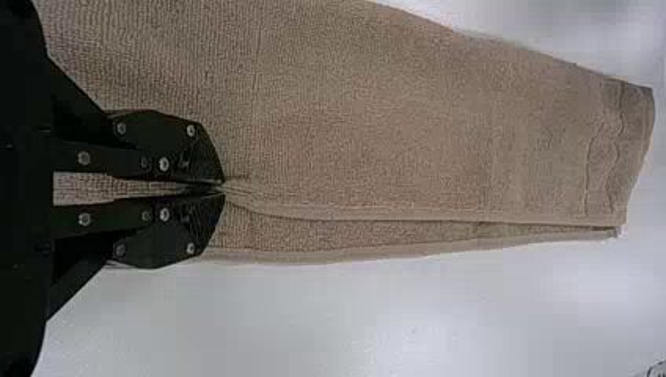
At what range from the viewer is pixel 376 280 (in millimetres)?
267

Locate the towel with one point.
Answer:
(409, 118)

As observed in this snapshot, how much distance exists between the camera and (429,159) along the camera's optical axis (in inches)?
10.93

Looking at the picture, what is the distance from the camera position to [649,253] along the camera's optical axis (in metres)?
0.430

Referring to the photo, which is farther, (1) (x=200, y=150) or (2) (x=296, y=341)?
(2) (x=296, y=341)

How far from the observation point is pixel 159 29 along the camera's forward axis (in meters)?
0.192

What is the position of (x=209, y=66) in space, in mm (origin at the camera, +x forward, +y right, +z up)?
(205, -78, 73)

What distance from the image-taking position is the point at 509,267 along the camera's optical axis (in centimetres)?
32.7

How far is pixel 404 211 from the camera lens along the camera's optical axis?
0.891 feet

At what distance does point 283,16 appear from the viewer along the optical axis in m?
0.216

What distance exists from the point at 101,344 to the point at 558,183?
398mm

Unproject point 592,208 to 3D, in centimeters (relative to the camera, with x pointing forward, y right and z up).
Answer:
(36.0, 27.1, -2.2)

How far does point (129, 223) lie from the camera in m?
0.133

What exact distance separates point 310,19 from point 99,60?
125 millimetres

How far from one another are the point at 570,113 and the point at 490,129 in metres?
0.106

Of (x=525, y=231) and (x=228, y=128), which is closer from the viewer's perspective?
(x=228, y=128)

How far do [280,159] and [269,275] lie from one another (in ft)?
0.263

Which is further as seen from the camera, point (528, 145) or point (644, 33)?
point (644, 33)
